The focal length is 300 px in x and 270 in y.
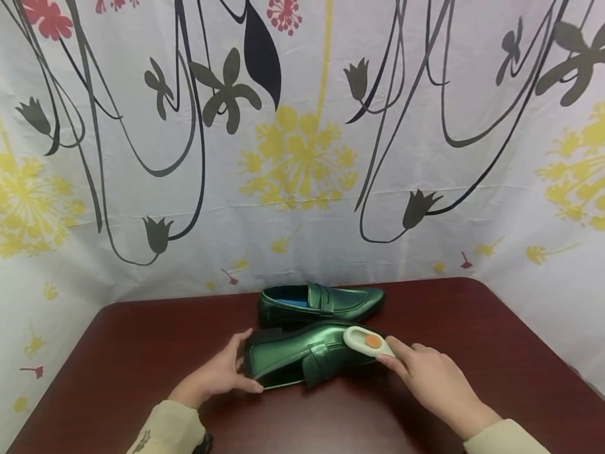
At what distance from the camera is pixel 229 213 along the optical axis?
646 millimetres

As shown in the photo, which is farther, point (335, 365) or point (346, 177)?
point (346, 177)

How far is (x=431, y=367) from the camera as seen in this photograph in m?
0.452

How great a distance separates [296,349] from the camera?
549mm

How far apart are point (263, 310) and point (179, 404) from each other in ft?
0.871

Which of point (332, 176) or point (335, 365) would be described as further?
point (332, 176)

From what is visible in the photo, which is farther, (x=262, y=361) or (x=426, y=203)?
(x=426, y=203)

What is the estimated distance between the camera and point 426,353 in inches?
19.04

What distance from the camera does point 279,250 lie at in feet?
2.379

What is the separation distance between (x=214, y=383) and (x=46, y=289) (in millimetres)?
433

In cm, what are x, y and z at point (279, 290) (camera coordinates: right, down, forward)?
(-5.4, 16.3, 69.6)

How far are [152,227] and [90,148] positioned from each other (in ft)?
0.696

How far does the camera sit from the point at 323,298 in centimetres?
67.8

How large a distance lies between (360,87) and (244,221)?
366mm

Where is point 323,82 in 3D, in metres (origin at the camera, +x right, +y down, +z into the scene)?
(0.035, -0.279, 0.534)

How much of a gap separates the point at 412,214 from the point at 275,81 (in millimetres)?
434

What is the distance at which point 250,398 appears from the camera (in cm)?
54.2

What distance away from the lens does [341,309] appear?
0.676 metres

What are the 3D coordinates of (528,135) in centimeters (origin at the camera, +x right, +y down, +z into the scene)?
(41.8, -19.2, 63.2)

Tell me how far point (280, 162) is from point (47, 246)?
1.652ft

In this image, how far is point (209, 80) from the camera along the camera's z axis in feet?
1.667
